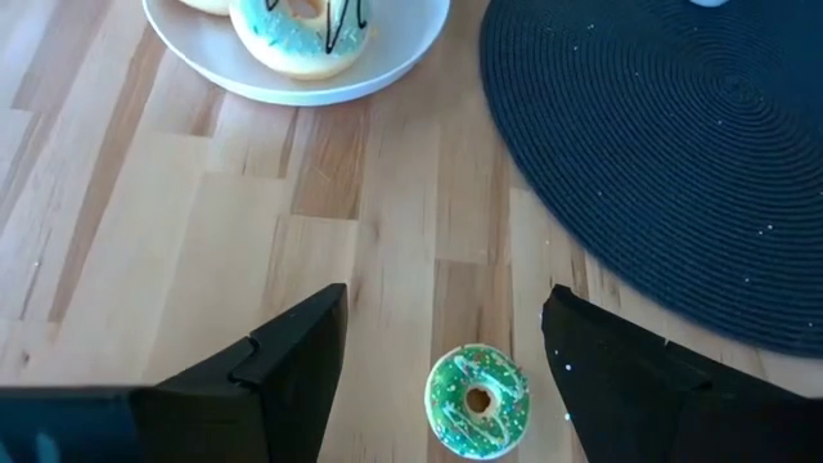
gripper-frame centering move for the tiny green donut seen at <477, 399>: 2.0 cm right, then 8.5 cm down
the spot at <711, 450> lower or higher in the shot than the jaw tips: lower
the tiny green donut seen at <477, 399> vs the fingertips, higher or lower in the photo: lower
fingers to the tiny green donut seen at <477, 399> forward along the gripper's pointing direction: 6.3 cm
